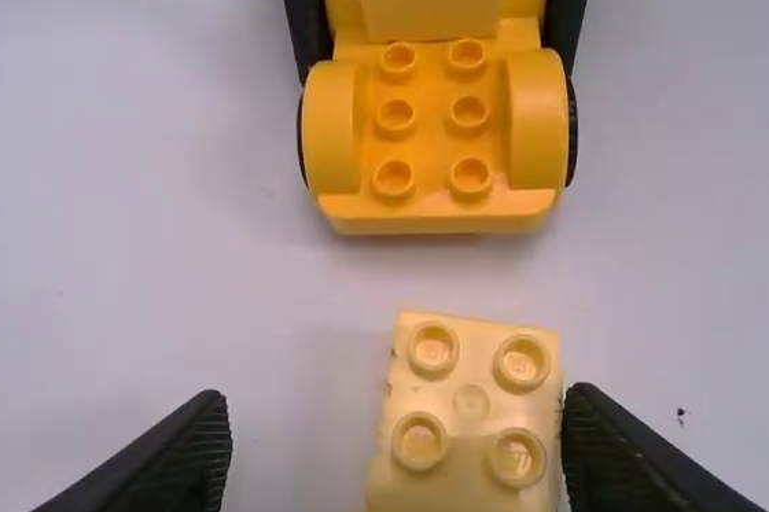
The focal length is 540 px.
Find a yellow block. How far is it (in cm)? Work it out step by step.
Location: (466, 474)
Opposite edges: (379, 428), (558, 443)
Size in the image = √((558 - 379)² + (443 - 428)²) = 180 px
Real size ≈ 3.1 cm
Depth = focal length · real size / size in the image = 540 · 3.1 / 180 = 9.3 cm
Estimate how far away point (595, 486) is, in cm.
8.0
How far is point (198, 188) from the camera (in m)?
0.145
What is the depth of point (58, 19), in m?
0.179
